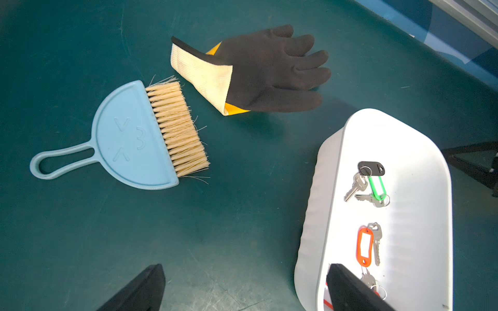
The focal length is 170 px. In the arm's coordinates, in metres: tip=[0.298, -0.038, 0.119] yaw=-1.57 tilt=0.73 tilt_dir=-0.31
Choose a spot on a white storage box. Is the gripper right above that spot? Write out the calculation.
White storage box: pixel (414, 272)
Spot straight below the gripper: (221, 234)
Gap right in the image ≈ 0.230 m
Gap up in the image ≈ -0.045 m
Image right, in the arm's axes = (cos(yaw), sin(yaw)) = (cos(-1.57), sin(-1.57)) = (0.001, -1.000)
Image up, in the arm's axes = (-sin(yaw), cos(yaw)) = (1.000, 0.001)
Move = gap right × image right + gap up × image up = 0.230 × (0.001, -1.000) + (-0.045) × (1.000, 0.001) = (-0.045, -0.230) m
Goal = tip + move = (0.298, -0.038) + (-0.045, -0.230) = (0.253, -0.268) m
Length of the move = √((-0.045)² + (-0.230)²) = 0.234 m
Lined up (within 0.02 m)? 0.234 ≥ 0.02, so no
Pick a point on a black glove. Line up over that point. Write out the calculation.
Black glove: pixel (258, 63)
Spot straight below the gripper: (221, 234)
Gap right in the image ≈ 0.039 m
Gap up in the image ≈ 0.198 m
Image right, in the arm's axes = (cos(yaw), sin(yaw)) = (cos(-1.57), sin(-1.57)) = (0.001, -1.000)
Image up, in the arm's axes = (-sin(yaw), cos(yaw)) = (1.000, 0.001)
Move = gap right × image right + gap up × image up = 0.039 × (0.001, -1.000) + 0.198 × (1.000, 0.001) = (0.198, -0.039) m
Goal = tip + move = (0.298, -0.038) + (0.198, -0.039) = (0.496, -0.077) m
Length of the move = √(0.198² + (-0.039)²) = 0.202 m
Lined up already (within 0.02 m)? 0.202 ≥ 0.02, so no
